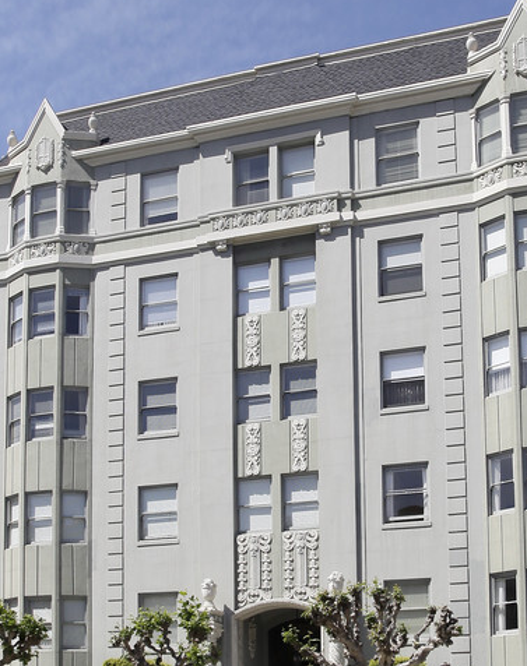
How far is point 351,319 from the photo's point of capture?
3608 cm

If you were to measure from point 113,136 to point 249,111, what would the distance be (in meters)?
4.78

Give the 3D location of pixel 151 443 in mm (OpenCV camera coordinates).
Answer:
(-3159, 3121, 37844)

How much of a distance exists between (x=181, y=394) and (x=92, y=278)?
475cm

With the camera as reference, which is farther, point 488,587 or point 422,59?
point 422,59

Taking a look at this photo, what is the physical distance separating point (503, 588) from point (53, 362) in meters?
14.7

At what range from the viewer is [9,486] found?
39.0 metres

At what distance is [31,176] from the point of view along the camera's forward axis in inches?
1615

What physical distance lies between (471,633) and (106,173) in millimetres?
17644

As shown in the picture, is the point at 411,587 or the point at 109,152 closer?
the point at 411,587

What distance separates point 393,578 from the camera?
34.0 metres

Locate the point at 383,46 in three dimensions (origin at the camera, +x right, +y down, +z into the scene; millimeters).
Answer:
(3593, -8544, 40246)

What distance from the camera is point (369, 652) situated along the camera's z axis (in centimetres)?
3287

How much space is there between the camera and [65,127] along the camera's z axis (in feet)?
140

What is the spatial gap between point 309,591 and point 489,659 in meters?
5.14

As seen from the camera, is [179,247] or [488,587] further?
[179,247]

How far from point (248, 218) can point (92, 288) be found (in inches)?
210

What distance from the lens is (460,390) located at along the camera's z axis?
34.4 meters

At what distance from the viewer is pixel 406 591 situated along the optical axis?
33.9 metres

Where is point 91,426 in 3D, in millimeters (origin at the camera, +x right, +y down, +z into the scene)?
(-4956, 2704, 38707)

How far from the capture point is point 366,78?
3906 cm
